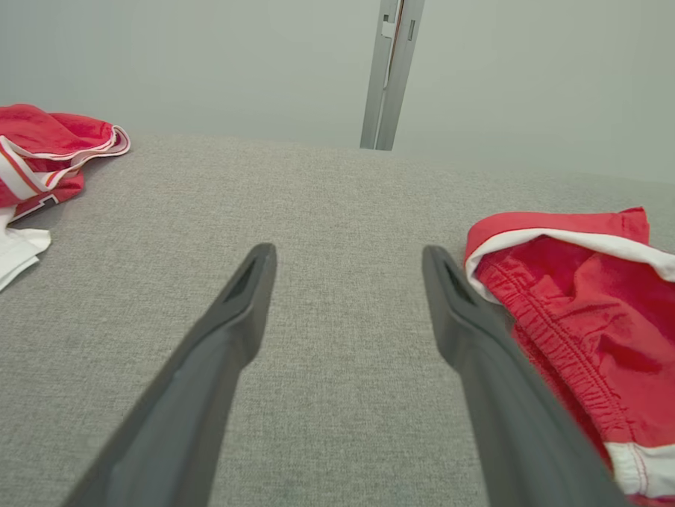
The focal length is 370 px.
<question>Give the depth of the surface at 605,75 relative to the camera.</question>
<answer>roughly 74.0 centimeters</answer>
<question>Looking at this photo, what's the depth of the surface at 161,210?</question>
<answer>roughly 30.0 centimeters</answer>
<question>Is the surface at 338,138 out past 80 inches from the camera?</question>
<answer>no</answer>
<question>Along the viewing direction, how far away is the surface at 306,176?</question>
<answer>roughly 37.2 centimeters</answer>
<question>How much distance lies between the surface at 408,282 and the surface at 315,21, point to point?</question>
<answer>roughly 60.5 centimeters</answer>
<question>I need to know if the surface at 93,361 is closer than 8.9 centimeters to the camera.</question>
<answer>no</answer>
